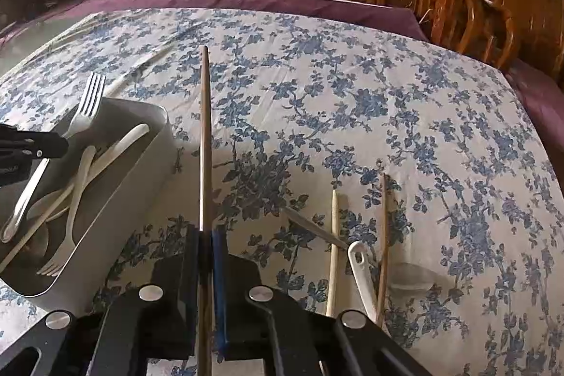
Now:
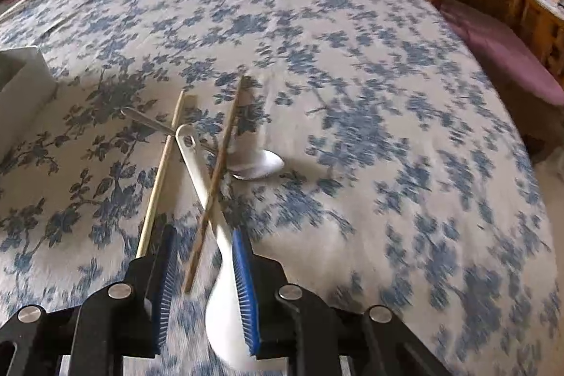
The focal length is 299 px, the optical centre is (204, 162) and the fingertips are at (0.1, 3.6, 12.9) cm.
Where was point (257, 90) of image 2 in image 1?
[398, 193]
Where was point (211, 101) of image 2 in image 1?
[362, 203]
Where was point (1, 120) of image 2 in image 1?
[130, 203]
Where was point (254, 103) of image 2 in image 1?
[398, 209]
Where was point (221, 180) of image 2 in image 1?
[384, 295]
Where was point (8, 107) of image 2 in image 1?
[138, 187]
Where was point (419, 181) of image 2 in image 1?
[509, 284]
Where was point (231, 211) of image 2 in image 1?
[392, 323]
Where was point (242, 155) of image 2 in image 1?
[396, 268]
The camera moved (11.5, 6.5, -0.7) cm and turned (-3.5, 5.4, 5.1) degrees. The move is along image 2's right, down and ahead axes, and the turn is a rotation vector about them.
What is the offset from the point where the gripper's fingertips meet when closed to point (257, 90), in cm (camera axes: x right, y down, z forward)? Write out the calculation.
Same point in image 1: (398, 193)
Lens distortion: too large to triangulate
Depth ~ 26.7 cm
Right of the camera ~ 4.9 cm
Down from the camera ~ -6.6 cm
From the fingertips = (right, down, depth) - fingertips = (4.9, -6.6, 26.7) - (0.1, 3.6, 12.9) = (4.8, -10.2, 13.8) cm
Between the fingers? no
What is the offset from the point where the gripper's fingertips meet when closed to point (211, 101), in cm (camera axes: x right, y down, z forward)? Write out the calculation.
Same point in image 1: (362, 203)
Lens distortion: too large to triangulate
Depth ~ 26.3 cm
Right of the camera = (x - centre x) * depth / focal length = (211 - 204) * 26.3 / 299 = 0.6 cm
Down from the camera = (y - centre y) * depth / focal length = (101 - 162) * 26.3 / 299 = -5.4 cm
From the fingertips = (right, down, depth) - fingertips = (0.6, -5.4, 26.3) - (0.1, 3.6, 12.9) = (0.5, -9.0, 13.4) cm
Between the fingers? no
